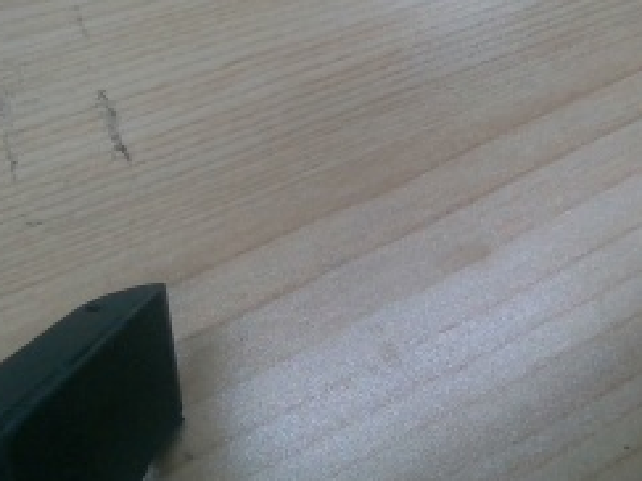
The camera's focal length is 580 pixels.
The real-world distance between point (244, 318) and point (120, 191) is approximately 0.038 m.
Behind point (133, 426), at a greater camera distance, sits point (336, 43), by 0.058 m.
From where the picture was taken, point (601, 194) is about 0.110 m away.
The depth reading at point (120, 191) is 0.121 m.
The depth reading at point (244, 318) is 0.106 m.
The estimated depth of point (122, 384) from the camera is 0.074 m.
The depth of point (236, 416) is 0.099 m.
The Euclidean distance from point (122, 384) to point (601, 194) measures 0.092 m.
